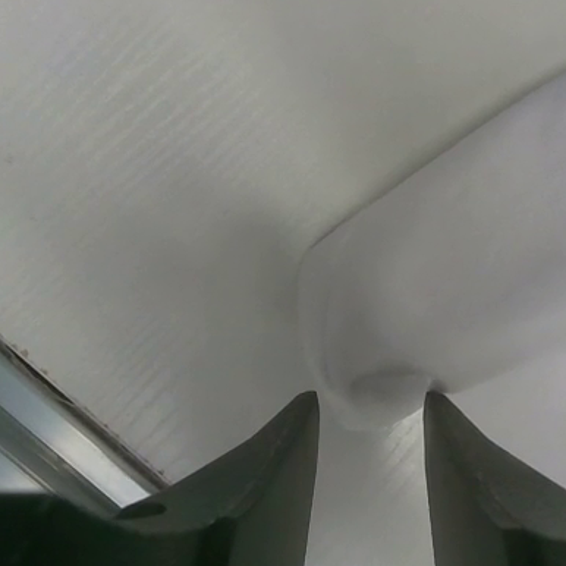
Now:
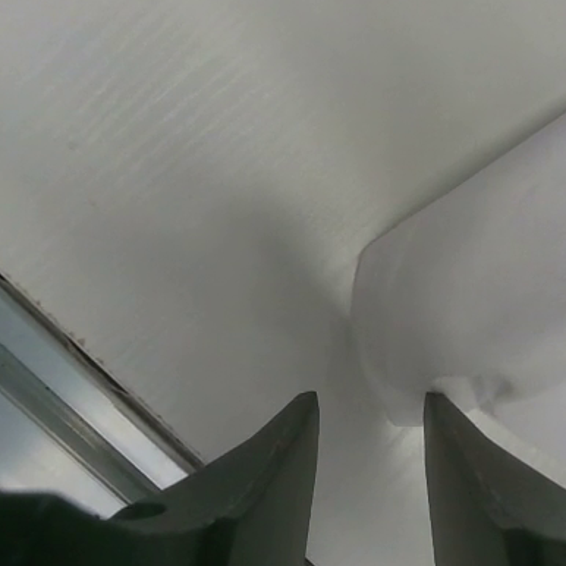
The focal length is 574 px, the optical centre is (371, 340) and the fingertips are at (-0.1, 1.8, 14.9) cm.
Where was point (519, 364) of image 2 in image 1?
[452, 361]
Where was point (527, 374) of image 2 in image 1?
[459, 372]
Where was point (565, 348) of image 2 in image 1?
[498, 344]
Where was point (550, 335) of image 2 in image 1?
[488, 332]
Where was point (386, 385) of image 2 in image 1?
[329, 387]
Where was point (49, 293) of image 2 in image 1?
out of view
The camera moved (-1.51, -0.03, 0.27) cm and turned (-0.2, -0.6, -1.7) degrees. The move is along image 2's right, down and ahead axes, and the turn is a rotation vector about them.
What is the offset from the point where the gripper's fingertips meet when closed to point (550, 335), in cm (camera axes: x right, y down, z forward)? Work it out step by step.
Match in image 1: (488, 332)
Lens distortion: small
Without the rotation = (488, 332) rotated by (0.2, 0.6, 1.7) degrees = (494, 334)
Disparity in x = 494 - 550 = -56 px
Pixels from centre = 494 - 371 = 123 px
Depth = (focal length · move right - pixels from centre · move ahead) / disparity = (574 · (-1.51) - 123 · 0.27) / (-56) = (-866.74 - 33.21) / (-56) = -899.95 / (-56) = 16.1 cm
Right of the camera = (x - centre x) · depth / focal length = (550 - 371) · 16.1 / 574 = 5.0 cm
Down from the camera = (y - centre y) · depth / focal length = (335 - 340) · 16.1 / 574 = -0.1 cm
From the fingertips = (right, down, depth) - fingertips = (5.0, -0.1, 16.1) - (-0.1, 1.8, 14.9) = (5.1, -1.9, 1.2) cm
Between the fingers? no
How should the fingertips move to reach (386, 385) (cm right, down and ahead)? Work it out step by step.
Match in image 1: (329, 387)
Lens distortion: small
Without the rotation = (329, 387) rotated by (0.2, 0.6, 1.7) degrees = (334, 384)
Disparity in x = 334 - 386 = -52 px
Pixels from centre = 334 - 371 = -37 px
Depth = (focal length · move right - pixels from centre · move ahead) / disparity = (574 · (-1.51) - (-37) · 0.27) / (-52) = (-866.74 - (-9.99)) / (-52) = -856.75 / (-52) = 16.5 cm
Right of the camera = (x - centre x) · depth / focal length = (386 - 371) · 16.5 / 574 = 0.4 cm
Down from the camera = (y - centre y) · depth / focal length = (385 - 340) · 16.5 / 574 = 1.3 cm
From the fingertips = (right, down, depth) - fingertips = (0.4, 1.3, 16.5) - (-0.1, 1.8, 14.9) = (0.5, -0.5, 1.6) cm
Between the fingers? maybe
